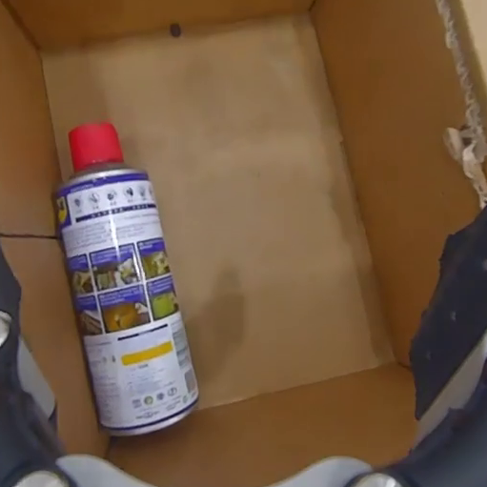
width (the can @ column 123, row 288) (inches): 2.4
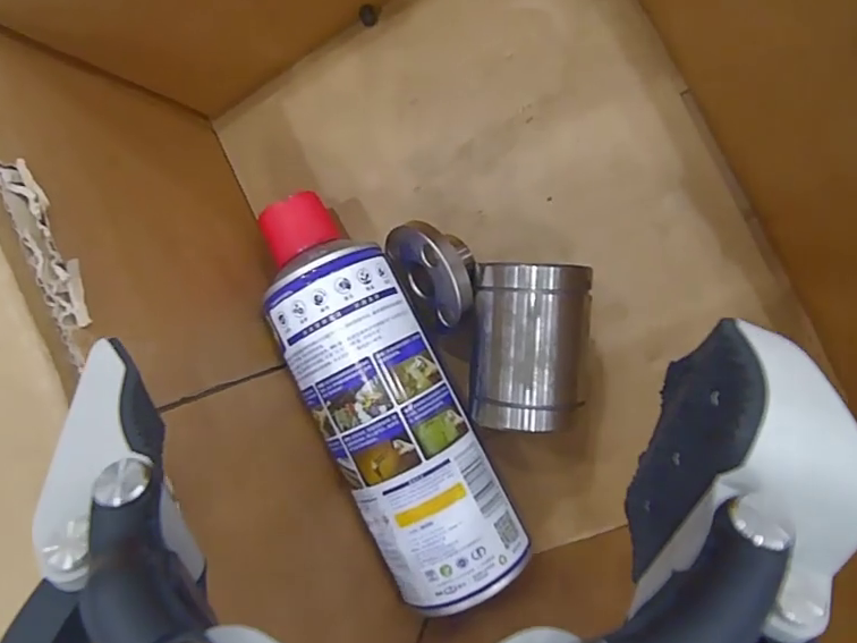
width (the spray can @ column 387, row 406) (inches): 2.3
